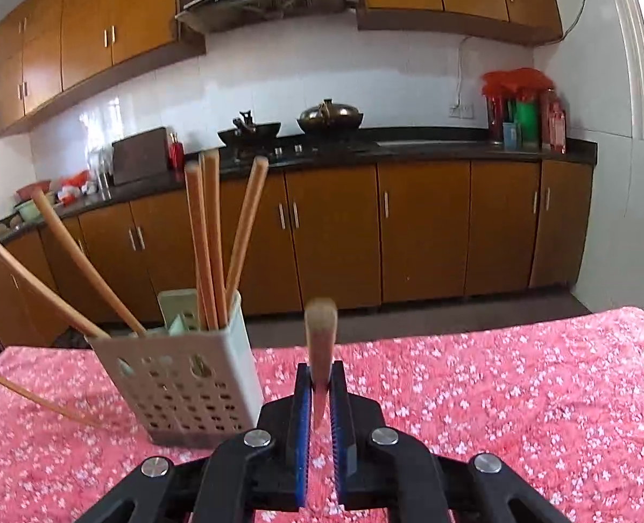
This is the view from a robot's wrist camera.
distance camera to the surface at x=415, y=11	120.9cm.
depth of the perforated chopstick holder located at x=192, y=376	23.1cm.
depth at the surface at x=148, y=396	24.3cm.
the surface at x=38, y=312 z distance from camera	136.6cm.
